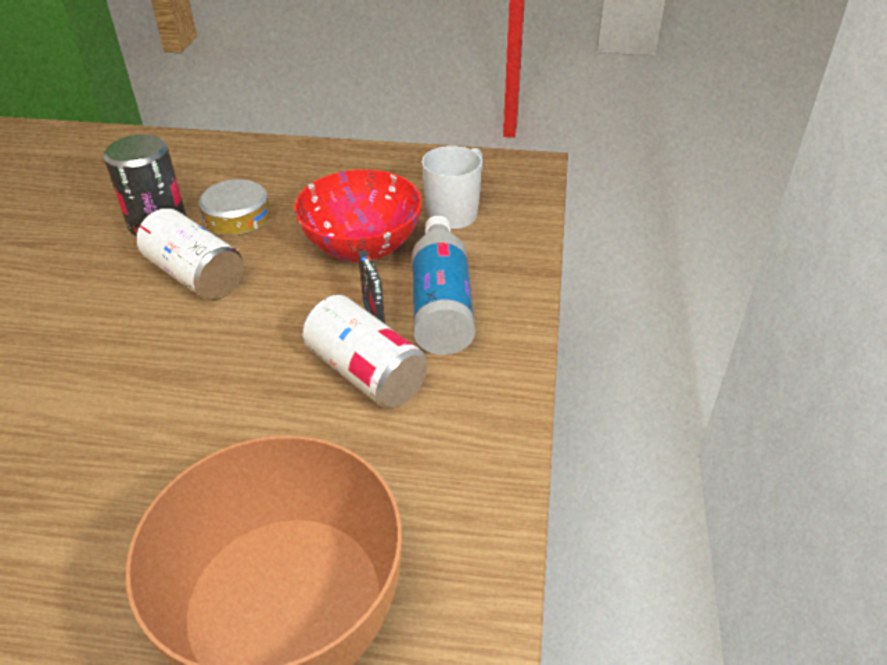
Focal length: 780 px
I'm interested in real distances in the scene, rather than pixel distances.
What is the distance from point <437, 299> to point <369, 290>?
8.0 centimeters.

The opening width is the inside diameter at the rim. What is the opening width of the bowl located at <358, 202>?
14.4 centimeters.

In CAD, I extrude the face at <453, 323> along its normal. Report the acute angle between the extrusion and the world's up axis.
90°.

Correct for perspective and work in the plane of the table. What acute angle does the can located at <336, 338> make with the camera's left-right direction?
46°.

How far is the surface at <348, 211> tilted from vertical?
41°.

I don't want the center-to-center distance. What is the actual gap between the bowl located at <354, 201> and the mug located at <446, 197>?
2.0 centimeters.

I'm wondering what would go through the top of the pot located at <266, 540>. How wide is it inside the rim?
18.7 centimeters.

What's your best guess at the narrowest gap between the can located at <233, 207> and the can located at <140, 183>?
2.1 centimeters.

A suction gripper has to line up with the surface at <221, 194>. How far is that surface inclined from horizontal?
0°.

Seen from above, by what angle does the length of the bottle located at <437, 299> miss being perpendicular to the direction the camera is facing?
88°.

